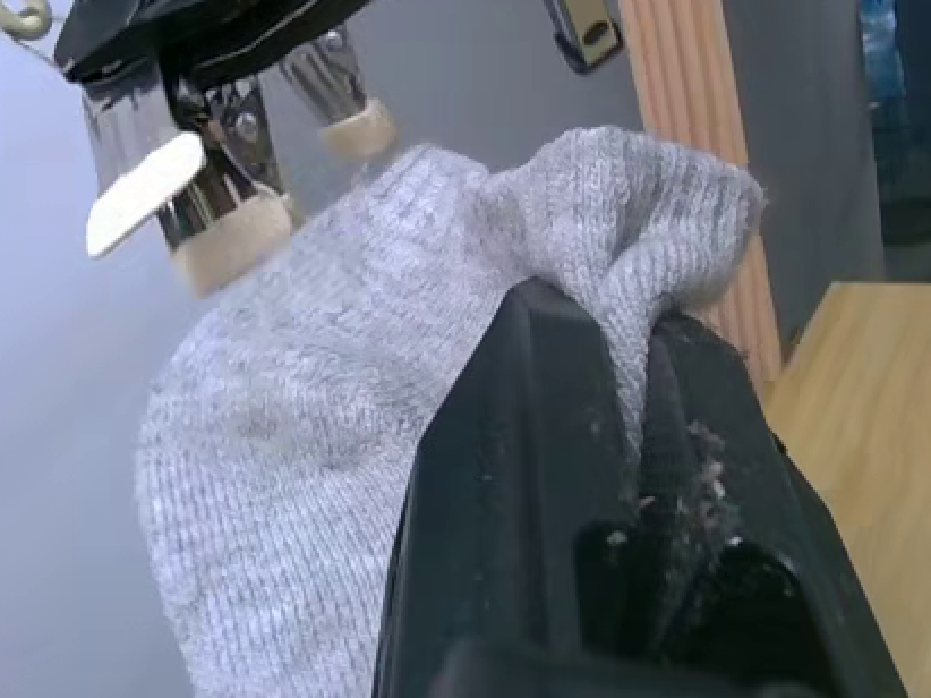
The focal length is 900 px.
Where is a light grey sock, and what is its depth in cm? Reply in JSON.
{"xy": [295, 402], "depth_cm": 10.6}
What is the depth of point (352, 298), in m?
0.118
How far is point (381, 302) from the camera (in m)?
0.115
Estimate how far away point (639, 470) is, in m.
0.070
